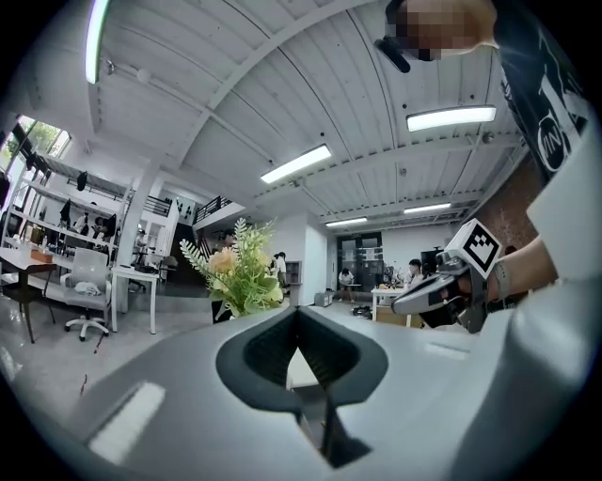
what depth is the surface at <221, 172> at
Report lengths in metres. Reply in plain English.
In camera coordinates, the surface at <221, 172> has a depth of 2.82m.
Which is nearer to the camera, would you say: the surface at <415, 301> or the surface at <193, 143>? Reply in plain English.
Looking at the surface at <415, 301> and the surface at <193, 143>, what sits nearer the lens is the surface at <415, 301>.
From the viewpoint of this shot, is the surface at <403, 152> under 4m away?
yep
Does the surface at <388, 316> appear deeper in the image than the surface at <337, 196>?
nope
Compute the depth of the surface at <356, 147> in camera coordinates. Report lengths in metres. Reply in plain English.
From where the picture was taken, the surface at <356, 147> is about 2.06m away.
Work out how far the surface at <193, 143> is from the surface at <415, 301>. Report lengths in metres. Reply in plain English.
Going straight from the surface at <193, 143> to the surface at <415, 301> covers 3.26m.
